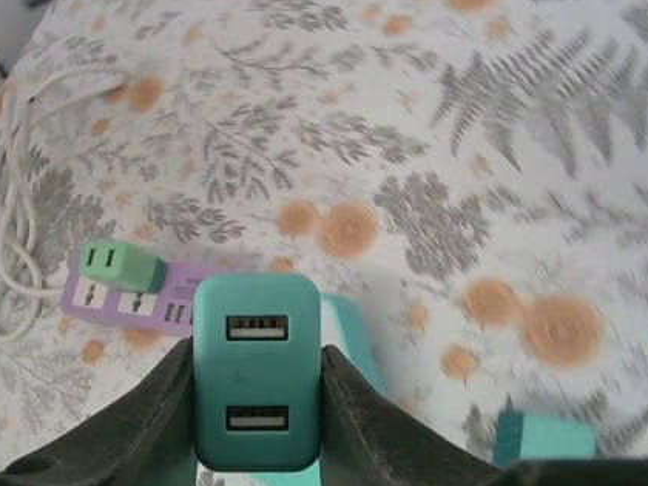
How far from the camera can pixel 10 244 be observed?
54.3 cm

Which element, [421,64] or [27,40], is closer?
[421,64]

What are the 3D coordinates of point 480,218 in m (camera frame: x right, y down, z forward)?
(0.095, -0.015, 0.383)

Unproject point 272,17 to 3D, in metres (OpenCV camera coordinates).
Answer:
(-0.045, -0.190, 0.523)

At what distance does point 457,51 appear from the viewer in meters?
0.43

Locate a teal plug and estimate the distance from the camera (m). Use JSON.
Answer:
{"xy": [255, 405], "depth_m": 0.100}

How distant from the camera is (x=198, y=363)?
0.12m

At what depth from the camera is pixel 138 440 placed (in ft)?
0.26

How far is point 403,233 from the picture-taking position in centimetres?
39.9

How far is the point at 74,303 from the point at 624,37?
0.42m

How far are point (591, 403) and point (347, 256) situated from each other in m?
0.17

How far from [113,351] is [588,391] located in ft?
1.09

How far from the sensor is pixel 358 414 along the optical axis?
0.328 feet

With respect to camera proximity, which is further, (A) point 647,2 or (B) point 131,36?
(B) point 131,36

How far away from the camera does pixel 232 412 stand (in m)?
0.10

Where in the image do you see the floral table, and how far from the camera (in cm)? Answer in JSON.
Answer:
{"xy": [574, 97], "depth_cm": 38.7}

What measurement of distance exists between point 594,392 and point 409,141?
0.20m

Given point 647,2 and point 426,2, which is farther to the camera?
point 426,2

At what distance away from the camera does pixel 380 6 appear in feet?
1.57
